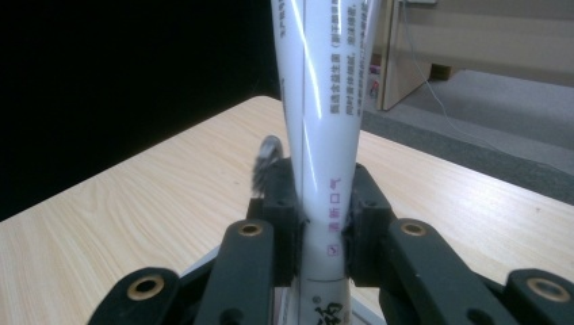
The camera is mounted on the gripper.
what depth is the tube located at (x=318, y=136) at
Reply in plain English.
The camera is separated from the tube located at (x=318, y=136) by 7.8 centimeters.
Compare the point at (x=263, y=100) with the point at (x=167, y=191): which one is closer to the camera? Reply in plain English.
Comparing the point at (x=263, y=100) and the point at (x=167, y=191), the smaller distance from the camera belongs to the point at (x=167, y=191).
I'd like the distance from the camera to the point at (x=428, y=81). Reply in plain English.
From the viewpoint of this photo, the point at (x=428, y=81) is 187.6 centimeters away.
What is the depth value of the point at (x=377, y=267)? Reply in plain English.
The range from the camera to the point at (x=377, y=267) is 7.8 centimeters.
What depth would a depth sensor at the camera report for the point at (x=436, y=187)? Reply in plain English.
The point at (x=436, y=187) has a depth from the camera of 35.2 centimeters.
what is distance of the point at (x=67, y=291) to the camera
Reply in plain English.
The point at (x=67, y=291) lies at roughly 28.9 centimeters from the camera.
